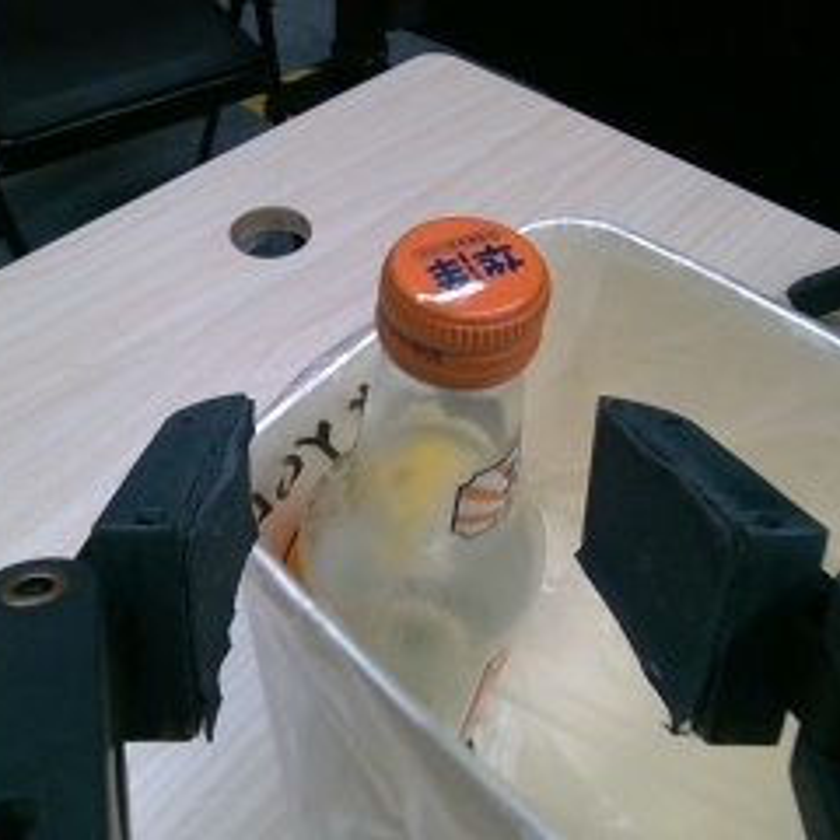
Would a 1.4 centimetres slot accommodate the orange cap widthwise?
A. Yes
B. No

B

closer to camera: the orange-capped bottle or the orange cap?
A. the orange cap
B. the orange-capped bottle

A

